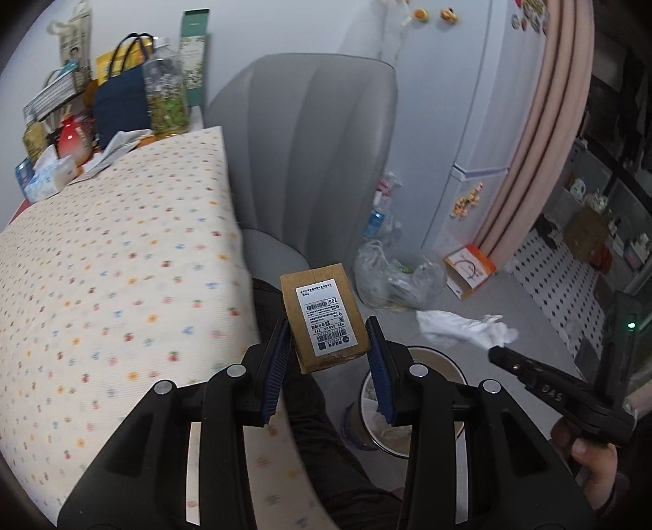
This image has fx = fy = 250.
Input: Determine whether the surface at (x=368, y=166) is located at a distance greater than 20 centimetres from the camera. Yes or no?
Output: yes
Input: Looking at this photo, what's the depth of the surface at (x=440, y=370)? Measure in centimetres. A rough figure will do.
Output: Approximately 48 centimetres.
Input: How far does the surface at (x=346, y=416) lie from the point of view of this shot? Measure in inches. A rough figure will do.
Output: Roughly 27 inches from the viewpoint.
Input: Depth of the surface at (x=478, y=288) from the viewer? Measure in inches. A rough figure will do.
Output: Estimated at 45 inches.
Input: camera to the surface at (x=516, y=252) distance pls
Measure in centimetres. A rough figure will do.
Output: The camera is 137 centimetres from the surface at (x=516, y=252).
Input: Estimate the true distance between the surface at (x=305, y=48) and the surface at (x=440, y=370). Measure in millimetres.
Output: Somewhere around 1117 millimetres.
